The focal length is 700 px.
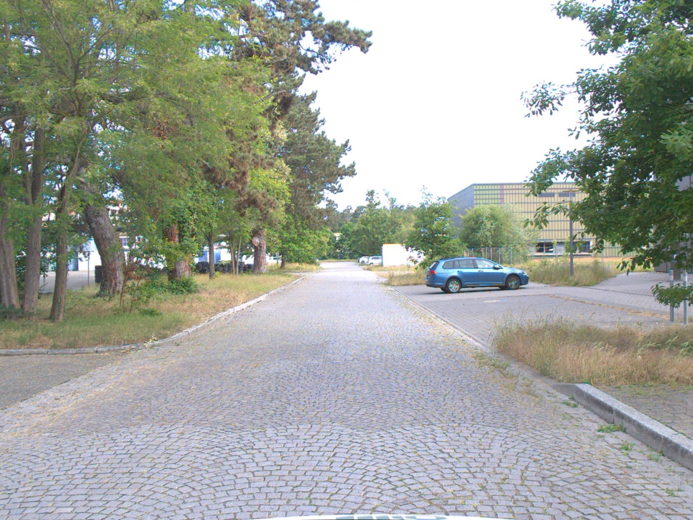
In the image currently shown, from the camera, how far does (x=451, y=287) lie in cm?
3044

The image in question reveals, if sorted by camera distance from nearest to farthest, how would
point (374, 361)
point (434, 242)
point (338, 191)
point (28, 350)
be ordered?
point (374, 361) < point (28, 350) < point (434, 242) < point (338, 191)

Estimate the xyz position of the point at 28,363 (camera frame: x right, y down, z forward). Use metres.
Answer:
(-5.17, 1.60, 11.44)

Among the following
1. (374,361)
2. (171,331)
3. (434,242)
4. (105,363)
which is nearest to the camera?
(374,361)

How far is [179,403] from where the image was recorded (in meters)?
7.94

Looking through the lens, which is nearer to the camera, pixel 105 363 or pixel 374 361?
pixel 374 361

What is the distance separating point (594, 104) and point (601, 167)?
0.87 m

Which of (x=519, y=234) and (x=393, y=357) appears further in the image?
(x=519, y=234)

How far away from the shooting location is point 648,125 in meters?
8.93

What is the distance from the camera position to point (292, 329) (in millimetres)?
15744

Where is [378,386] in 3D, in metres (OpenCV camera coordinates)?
(0.39, 1.45, 8.41)

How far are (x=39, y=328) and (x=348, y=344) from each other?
22.0ft

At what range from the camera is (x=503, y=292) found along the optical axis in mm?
28603

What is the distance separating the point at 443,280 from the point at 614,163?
67.7 ft

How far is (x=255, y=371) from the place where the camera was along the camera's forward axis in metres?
9.71

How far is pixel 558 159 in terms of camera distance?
10.4 meters

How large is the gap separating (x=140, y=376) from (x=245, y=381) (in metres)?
2.01

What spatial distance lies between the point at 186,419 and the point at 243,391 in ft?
4.57

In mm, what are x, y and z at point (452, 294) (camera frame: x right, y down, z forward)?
(4516, 1398, 29752)

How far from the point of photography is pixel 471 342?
13637mm

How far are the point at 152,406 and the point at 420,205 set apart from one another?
117 ft

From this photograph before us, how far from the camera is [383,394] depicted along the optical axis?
7.90 meters

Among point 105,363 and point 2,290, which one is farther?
point 2,290
